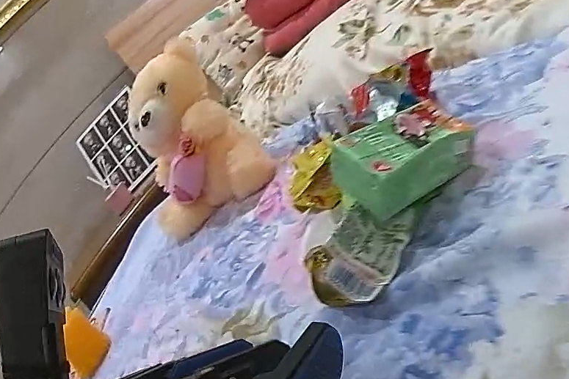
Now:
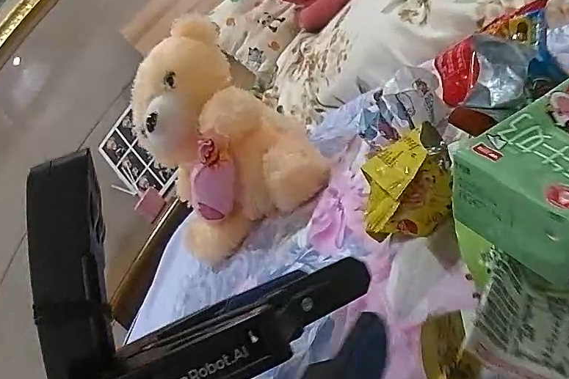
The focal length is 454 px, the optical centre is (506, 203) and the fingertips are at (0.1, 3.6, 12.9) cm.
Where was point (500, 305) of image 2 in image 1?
[350, 229]
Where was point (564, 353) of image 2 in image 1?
[385, 263]
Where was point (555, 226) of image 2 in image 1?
[374, 181]
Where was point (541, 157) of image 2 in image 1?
[378, 148]
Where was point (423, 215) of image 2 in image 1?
[330, 194]
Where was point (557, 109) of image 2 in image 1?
[399, 123]
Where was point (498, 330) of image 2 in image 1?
[346, 243]
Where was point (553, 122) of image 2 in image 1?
[394, 130]
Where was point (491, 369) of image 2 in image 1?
[337, 261]
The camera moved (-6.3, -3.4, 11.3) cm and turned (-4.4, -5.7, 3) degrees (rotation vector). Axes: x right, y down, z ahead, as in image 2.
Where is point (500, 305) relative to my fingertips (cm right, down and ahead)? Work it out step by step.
Match in image 1: (350, 229)
Lens distortion: small
With the camera's turn undone = (350, 229) rotated by (4.4, 5.7, -3) degrees = (400, 201)
Shift in y = 201 - 305 = -104 px
Pixels from centre = 201 - 203 = -2 px
Depth = (focal length * move down - pixels from centre * move ahead) / shift = (454 * (-3.4) - (-2) * 11.3) / (-104) = (-1543.6 - (-22.6)) / (-104) = -1521 / (-104) = 14.6 cm
Right of the camera = (x - centre x) * depth / focal length = (500 - 506) * 14.6 / 454 = -0.2 cm
Down from the camera = (y - centre y) * depth / focal length = (305 - 203) * 14.6 / 454 = 3.3 cm
From the fingertips = (right, down, depth) - fingertips = (-0.2, 3.3, 14.6) - (0.1, 3.6, 12.9) = (-0.3, -0.3, 1.7) cm
Is that point where the fingertips would close? no
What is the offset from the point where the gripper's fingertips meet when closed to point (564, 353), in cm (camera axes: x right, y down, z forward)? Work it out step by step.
Match in image 1: (385, 263)
Lens distortion: too large to triangulate
Depth by eye ≈ 14.4 cm
Right of the camera ≈ 2.0 cm
Down from the camera ≈ 5.0 cm
From the fingertips = (right, down, depth) - fingertips = (2.0, 5.0, 14.4) - (0.1, 3.6, 12.9) = (1.9, 1.4, 1.5) cm
Is that point where the fingertips would close? maybe
